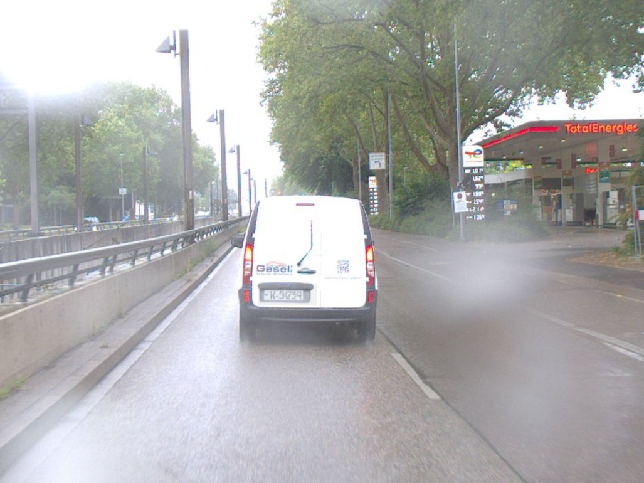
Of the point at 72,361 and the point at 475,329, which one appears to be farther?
the point at 475,329

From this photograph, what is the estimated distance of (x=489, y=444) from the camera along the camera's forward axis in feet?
23.3

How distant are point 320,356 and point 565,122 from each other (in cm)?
4605

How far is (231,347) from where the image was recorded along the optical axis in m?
11.9

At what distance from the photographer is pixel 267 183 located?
39.3ft

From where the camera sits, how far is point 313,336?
1196 cm

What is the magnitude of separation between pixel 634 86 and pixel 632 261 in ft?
72.7

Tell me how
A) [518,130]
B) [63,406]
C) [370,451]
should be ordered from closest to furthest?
[63,406]
[370,451]
[518,130]

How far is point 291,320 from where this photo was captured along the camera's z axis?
39.1 feet

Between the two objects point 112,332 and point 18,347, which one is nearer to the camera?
point 18,347

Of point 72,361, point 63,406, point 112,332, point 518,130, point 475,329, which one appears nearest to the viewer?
point 63,406

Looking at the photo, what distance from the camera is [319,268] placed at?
471 inches

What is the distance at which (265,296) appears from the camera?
1196cm

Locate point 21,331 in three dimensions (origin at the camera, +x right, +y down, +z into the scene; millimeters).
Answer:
(-2512, 720, 8461)

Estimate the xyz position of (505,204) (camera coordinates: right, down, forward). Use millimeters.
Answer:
(8780, -1695, 48453)

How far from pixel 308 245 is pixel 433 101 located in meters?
45.9

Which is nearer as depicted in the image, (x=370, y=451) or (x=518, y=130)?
(x=370, y=451)

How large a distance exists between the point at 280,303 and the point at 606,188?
50.1 meters

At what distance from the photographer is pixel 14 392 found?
8037 millimetres

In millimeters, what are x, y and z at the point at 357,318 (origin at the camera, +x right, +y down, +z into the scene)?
(419, 872, 12018)

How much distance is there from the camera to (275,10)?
4979 centimetres

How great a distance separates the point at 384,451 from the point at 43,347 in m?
4.45

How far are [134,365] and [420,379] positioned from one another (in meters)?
3.12
